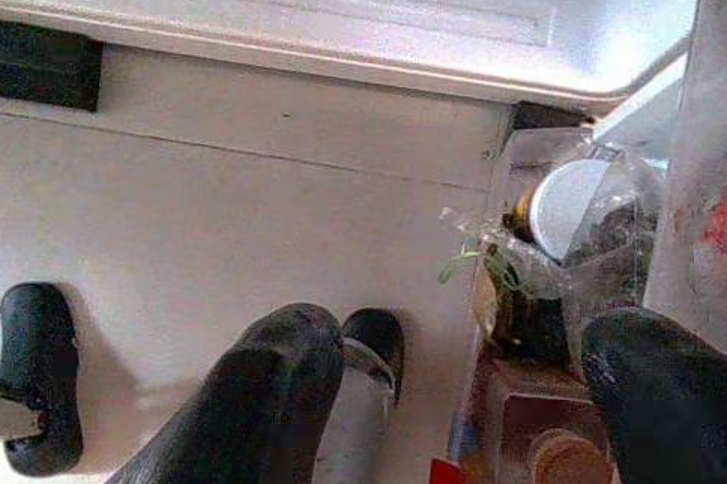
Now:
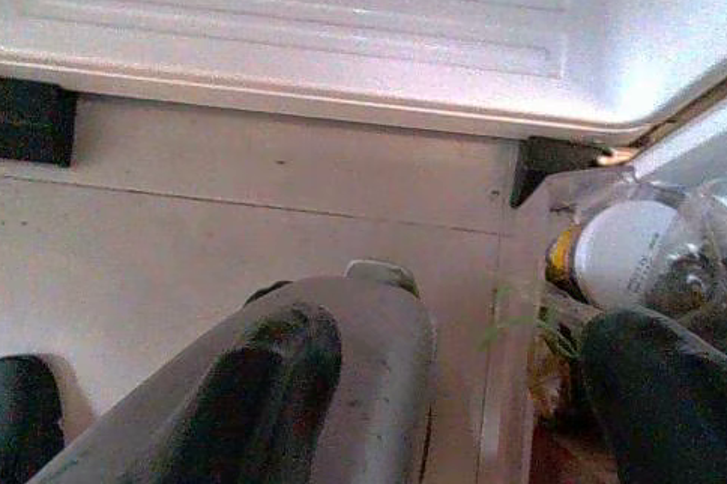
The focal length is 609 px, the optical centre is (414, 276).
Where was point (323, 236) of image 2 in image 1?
[325, 187]
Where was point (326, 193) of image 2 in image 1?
[330, 146]
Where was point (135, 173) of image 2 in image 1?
[155, 121]
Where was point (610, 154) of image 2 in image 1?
[592, 120]
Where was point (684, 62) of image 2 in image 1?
[658, 37]
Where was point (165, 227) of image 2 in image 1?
[181, 172]
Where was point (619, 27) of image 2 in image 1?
[604, 2]
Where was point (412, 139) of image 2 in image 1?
[411, 99]
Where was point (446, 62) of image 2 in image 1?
[442, 28]
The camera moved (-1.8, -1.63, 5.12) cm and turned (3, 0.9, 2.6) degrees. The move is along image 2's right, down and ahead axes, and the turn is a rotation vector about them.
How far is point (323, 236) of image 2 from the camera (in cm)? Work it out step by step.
Same point in image 1: (325, 187)
Lens distortion: small
With the camera's turn undone = (325, 187) rotated by (-3, -0.9, -2.6) degrees = (313, 223)
Disparity in y = 223 - 236 = -13 px
Pixels from centre = 223 - 276 = -53 px
Depth = (focal length * move down - pixels from centre * move ahead) / disparity = (609 * (-1.63) - (-53) * 5.12) / (-13) = (-992.67 - (-271.36)) / (-13) = -721.31 / (-13) = 55.5 cm
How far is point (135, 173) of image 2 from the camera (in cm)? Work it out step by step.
Same point in image 1: (155, 121)
Lens distortion: small
With the camera's turn undone = (155, 121) rotated by (-3, -0.9, -2.6) degrees = (141, 166)
Disparity in y = 166 - 173 = -7 px, too small to triangulate
Depth ≈ 56.2 cm
